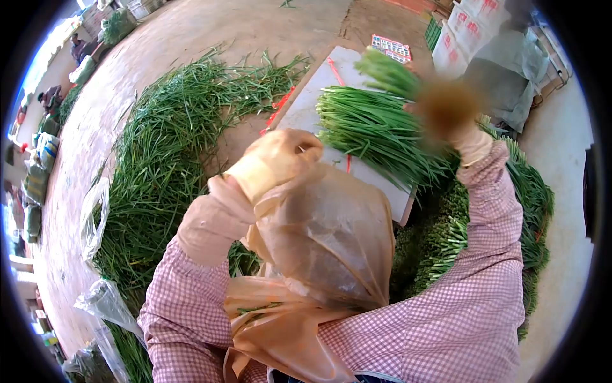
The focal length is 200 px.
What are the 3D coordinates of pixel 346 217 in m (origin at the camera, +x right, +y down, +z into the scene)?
(0.065, 0.033, 0.267)

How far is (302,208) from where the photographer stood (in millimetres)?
272

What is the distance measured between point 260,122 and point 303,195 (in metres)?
0.64

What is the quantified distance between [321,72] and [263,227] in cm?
45.5

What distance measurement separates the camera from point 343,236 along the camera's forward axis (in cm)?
26.9

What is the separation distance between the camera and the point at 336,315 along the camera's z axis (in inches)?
10.85

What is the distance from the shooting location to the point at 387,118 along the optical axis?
37.5cm

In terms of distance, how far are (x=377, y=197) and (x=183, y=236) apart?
28.6 centimetres

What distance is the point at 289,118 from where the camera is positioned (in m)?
0.45

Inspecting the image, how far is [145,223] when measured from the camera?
56.4cm

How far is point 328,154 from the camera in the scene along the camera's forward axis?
41.9 cm

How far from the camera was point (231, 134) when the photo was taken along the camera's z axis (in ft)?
2.63

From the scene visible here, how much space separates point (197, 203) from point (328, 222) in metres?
0.17

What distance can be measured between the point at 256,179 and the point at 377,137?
0.28 meters

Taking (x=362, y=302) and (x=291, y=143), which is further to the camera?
(x=362, y=302)

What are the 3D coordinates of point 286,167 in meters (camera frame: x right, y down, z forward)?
(-0.017, -0.032, 0.231)

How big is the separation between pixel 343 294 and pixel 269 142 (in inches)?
10.21

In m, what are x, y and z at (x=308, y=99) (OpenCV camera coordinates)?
(0.020, -0.241, 0.460)

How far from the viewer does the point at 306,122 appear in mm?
449
